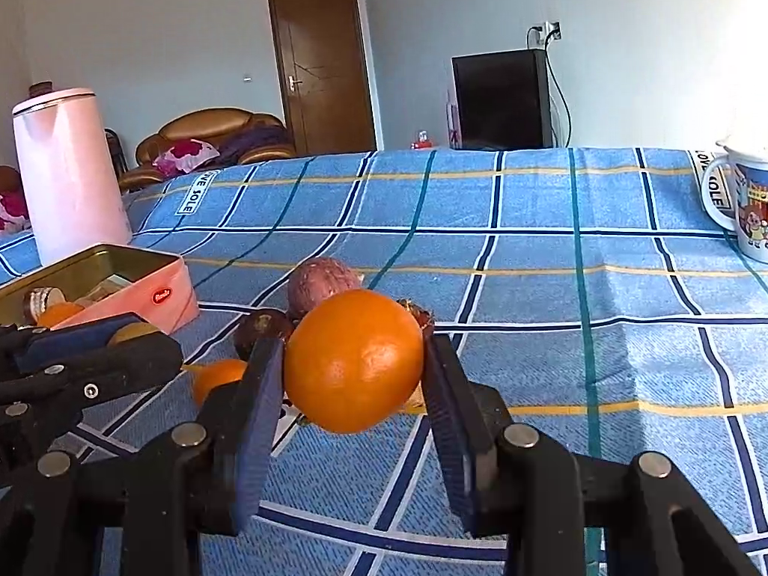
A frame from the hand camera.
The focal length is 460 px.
What's the camera's distance to the pale pink kettle? Measure in cm. Round it.
Answer: The pale pink kettle has a depth from the camera of 49cm.
Measure the width of the orange at pixel <354, 355> from the image. Measure in cm. Round it.
Answer: A gripper closing on the orange at pixel <354, 355> needs an opening of about 3cm.
Please tell me the depth of the orange at pixel <354, 355> as seen from the camera. Measure in cm. Round it.
Answer: The orange at pixel <354, 355> has a depth from the camera of 11cm.
